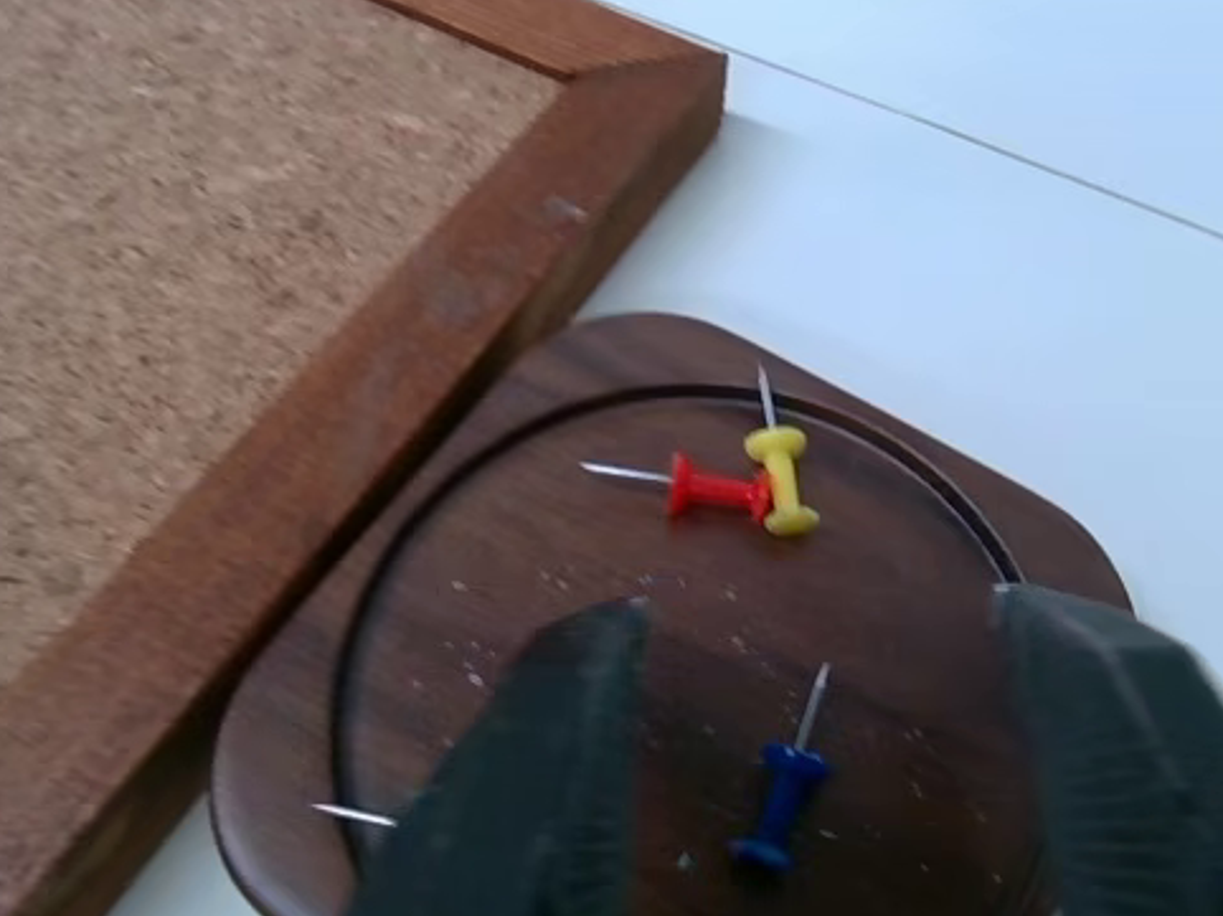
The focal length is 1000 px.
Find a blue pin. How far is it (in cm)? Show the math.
Location: (797, 767)
Endpoints: (759, 867), (828, 665)
Size in pixels = √((828 − 759)² + (867 − 665)²) = 213 px
Physical size ≈ 2.4 cm
Distance = focal length × physical size / size in pixels = 1000 × 2.4 / 213 = 11.3 cm
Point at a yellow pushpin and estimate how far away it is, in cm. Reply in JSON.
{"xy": [775, 445], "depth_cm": 12.8}
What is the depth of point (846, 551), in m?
0.12
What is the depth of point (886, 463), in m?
0.13
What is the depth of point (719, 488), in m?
0.13
